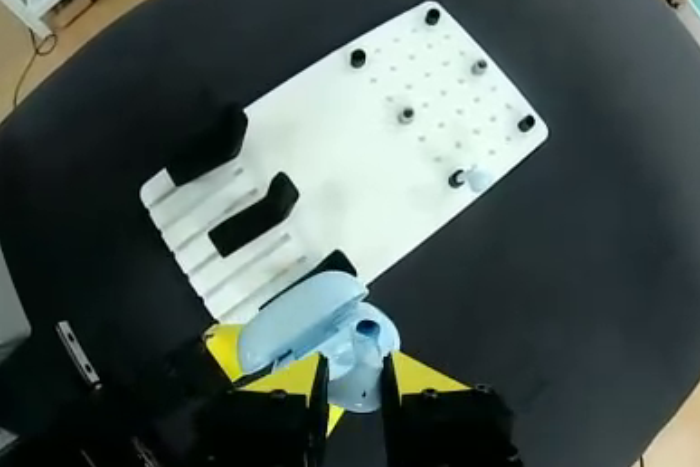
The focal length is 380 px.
**Measure the width of the white board @ (373, 171) from the image.**
15.8cm

**So how far away from us is the white board @ (373, 171) in this picture?**
27.4cm

